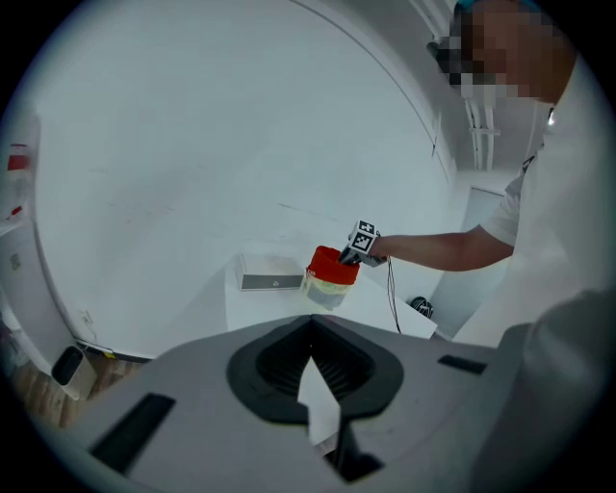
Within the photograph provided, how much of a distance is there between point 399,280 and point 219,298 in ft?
4.945

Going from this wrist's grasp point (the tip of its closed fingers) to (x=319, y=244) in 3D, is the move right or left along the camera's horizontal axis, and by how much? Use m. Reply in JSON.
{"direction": "right", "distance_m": 0.042}

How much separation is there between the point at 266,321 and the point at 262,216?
36.8 centimetres

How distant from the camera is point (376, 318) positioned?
52.5 cm

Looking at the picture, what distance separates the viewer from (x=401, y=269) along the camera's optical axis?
1.241 meters

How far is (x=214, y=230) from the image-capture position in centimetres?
46.6

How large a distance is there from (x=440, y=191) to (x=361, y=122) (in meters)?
1.427

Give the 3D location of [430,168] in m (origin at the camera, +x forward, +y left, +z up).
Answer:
(1.036, -1.149, 0.735)

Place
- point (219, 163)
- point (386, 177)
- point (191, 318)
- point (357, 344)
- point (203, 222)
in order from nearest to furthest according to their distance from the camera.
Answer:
1. point (357, 344)
2. point (219, 163)
3. point (203, 222)
4. point (191, 318)
5. point (386, 177)

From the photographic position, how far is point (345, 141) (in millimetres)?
580

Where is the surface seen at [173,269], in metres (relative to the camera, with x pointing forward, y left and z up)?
(0.427, 0.507, -0.084)

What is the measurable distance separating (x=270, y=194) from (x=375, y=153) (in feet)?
2.061

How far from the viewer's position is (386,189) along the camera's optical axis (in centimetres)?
81.5

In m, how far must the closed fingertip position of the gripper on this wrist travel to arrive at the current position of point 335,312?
0.440

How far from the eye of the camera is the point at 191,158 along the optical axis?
13.59 inches

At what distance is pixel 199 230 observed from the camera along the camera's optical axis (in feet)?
1.443

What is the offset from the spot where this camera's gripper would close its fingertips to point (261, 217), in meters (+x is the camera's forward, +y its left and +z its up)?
(0.425, 0.190, 0.167)

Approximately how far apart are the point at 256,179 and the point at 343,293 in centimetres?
50.7

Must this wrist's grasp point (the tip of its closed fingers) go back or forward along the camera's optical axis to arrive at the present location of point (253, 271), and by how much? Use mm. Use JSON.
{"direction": "forward", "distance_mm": 355}

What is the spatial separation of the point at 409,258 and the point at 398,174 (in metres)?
0.760

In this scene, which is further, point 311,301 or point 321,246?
point 321,246

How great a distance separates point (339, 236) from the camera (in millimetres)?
753

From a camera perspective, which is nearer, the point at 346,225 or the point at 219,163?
the point at 219,163

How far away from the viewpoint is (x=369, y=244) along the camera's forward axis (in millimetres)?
428

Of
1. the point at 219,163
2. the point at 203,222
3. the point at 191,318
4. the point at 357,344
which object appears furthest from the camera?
the point at 191,318

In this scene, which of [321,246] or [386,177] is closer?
[321,246]

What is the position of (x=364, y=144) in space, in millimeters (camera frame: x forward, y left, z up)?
(633, -285, 525)
